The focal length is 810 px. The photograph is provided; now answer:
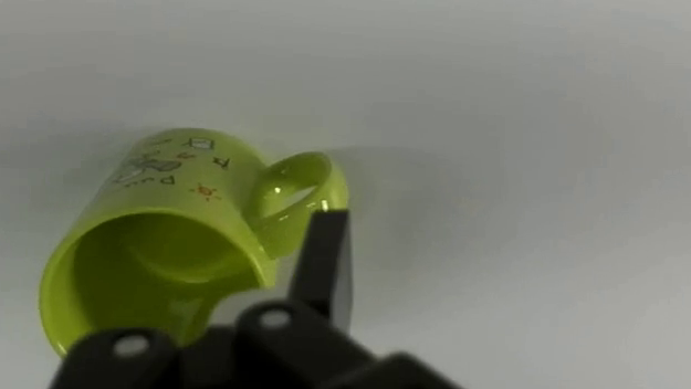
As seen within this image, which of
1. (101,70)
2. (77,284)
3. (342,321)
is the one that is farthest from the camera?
(101,70)

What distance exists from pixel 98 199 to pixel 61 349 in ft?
0.19

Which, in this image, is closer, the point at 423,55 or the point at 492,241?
the point at 423,55

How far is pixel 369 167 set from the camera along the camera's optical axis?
39.4cm

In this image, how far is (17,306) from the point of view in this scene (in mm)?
423

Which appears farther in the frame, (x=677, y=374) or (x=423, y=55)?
(x=677, y=374)

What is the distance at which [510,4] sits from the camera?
14.27 inches

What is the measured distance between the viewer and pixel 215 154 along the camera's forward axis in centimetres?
36.5

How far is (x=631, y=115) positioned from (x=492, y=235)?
92 millimetres

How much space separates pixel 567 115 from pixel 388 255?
0.374 ft

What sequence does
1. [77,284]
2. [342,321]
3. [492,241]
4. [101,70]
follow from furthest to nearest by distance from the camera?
1. [492,241]
2. [101,70]
3. [77,284]
4. [342,321]

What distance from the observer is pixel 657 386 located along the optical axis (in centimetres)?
44.7

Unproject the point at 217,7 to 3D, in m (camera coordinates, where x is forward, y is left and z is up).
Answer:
(0.363, 0.056, 0.084)

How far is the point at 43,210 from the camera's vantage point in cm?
40.3

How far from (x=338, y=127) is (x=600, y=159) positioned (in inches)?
5.15

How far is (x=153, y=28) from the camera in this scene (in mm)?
367

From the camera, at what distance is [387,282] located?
1.376 ft

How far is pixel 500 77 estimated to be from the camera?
0.38 m

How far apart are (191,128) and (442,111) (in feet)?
0.39

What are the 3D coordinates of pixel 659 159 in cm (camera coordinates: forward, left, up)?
(39.3, -15.7, 1.7)

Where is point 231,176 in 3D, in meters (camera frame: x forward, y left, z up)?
(0.355, 0.048, 0.008)

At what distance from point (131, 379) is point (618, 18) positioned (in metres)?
0.32

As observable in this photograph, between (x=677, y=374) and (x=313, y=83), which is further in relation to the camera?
(x=677, y=374)
